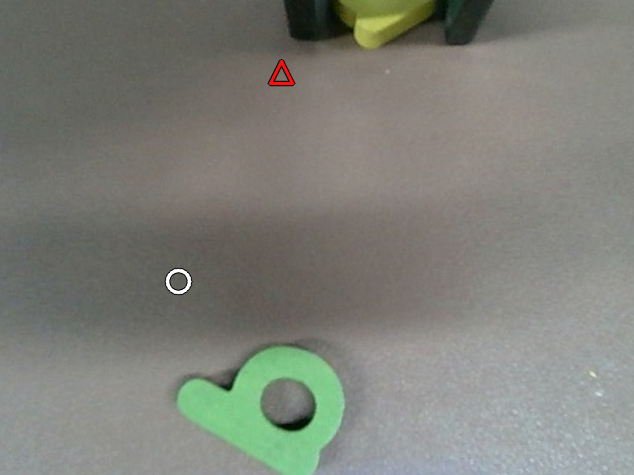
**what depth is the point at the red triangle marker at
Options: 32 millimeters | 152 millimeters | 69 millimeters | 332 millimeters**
152 millimeters

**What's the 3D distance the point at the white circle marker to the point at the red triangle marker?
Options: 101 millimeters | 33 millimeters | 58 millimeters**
58 millimeters

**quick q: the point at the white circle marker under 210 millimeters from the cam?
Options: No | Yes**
Yes

